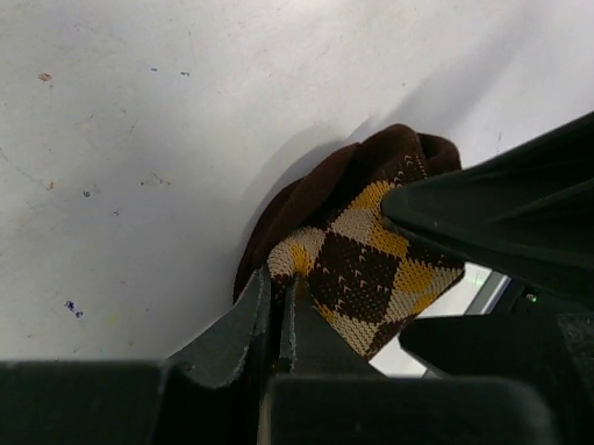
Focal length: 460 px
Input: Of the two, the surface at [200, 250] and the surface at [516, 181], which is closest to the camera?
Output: The surface at [516, 181]
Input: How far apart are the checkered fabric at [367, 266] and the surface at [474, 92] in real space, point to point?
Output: Approx. 6 inches
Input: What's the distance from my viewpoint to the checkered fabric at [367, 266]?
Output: Approx. 6 inches
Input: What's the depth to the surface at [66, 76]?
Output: Approx. 5 inches
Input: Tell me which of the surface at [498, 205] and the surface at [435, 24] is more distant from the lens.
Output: The surface at [435, 24]
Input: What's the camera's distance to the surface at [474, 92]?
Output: Approx. 10 inches
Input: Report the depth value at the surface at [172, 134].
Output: Approx. 5 inches
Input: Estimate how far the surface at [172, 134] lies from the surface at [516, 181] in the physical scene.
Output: Approx. 4 inches
